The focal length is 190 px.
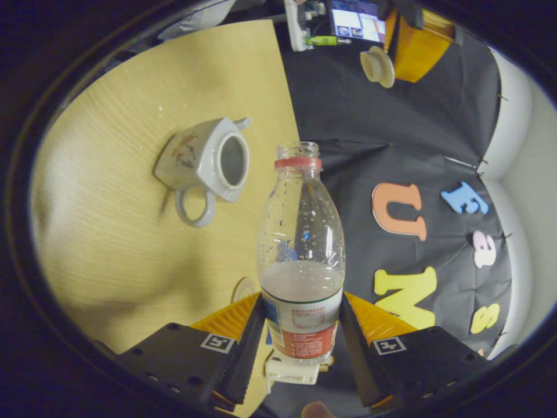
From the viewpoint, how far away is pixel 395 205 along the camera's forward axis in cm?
78.7

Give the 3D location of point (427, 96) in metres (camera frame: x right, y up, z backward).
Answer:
(0.849, 0.805, -0.634)

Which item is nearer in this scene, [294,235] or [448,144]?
[294,235]

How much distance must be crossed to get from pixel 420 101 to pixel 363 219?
91.3cm

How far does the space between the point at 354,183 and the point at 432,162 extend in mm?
725

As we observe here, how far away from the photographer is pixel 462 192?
799mm

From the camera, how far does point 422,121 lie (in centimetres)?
76.6

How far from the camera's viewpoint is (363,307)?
9.9cm

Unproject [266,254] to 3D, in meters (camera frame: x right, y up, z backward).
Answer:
(-0.008, -0.031, -0.107)

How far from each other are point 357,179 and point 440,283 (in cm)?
72.7

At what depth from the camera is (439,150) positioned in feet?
2.924

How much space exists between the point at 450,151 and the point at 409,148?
420 mm

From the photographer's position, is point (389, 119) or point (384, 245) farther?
point (389, 119)

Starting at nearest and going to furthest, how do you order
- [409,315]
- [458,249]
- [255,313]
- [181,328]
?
[181,328], [255,313], [409,315], [458,249]

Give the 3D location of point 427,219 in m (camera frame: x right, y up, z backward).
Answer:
(0.763, -0.055, -0.729)

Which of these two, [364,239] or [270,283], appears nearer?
[270,283]

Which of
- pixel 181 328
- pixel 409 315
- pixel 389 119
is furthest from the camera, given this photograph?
pixel 389 119

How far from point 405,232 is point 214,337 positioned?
2.918 ft

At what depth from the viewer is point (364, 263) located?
0.652m

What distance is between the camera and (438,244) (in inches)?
25.34

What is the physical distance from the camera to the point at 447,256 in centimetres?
59.5

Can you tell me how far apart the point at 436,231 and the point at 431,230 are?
0.110 feet

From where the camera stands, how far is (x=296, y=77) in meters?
0.767
